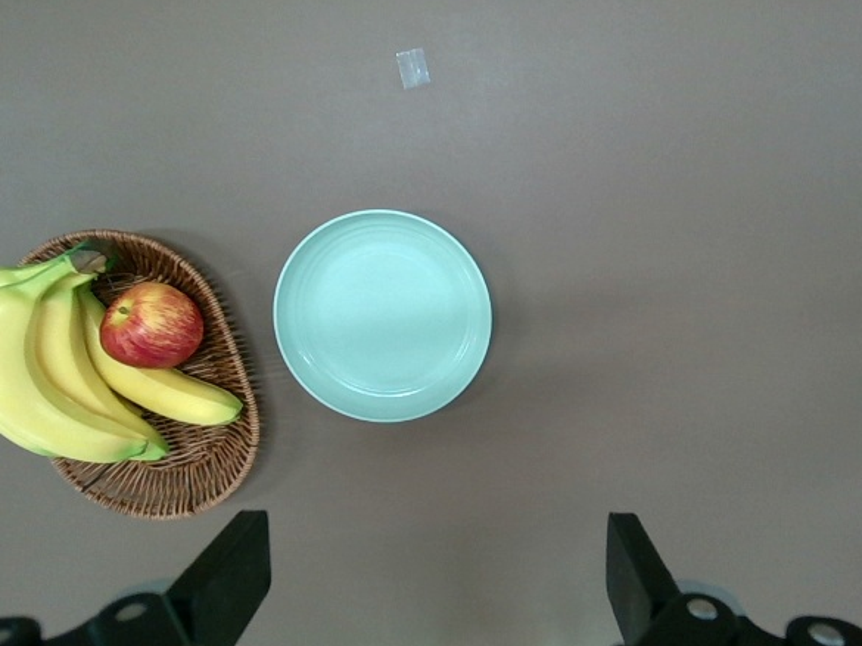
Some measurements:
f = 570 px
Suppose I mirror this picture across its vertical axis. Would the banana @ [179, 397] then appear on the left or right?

right

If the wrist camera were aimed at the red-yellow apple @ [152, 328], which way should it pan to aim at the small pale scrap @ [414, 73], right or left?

right

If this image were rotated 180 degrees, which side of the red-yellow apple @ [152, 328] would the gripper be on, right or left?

left

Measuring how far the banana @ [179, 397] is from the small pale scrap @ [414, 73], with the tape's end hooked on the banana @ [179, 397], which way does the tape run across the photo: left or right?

right

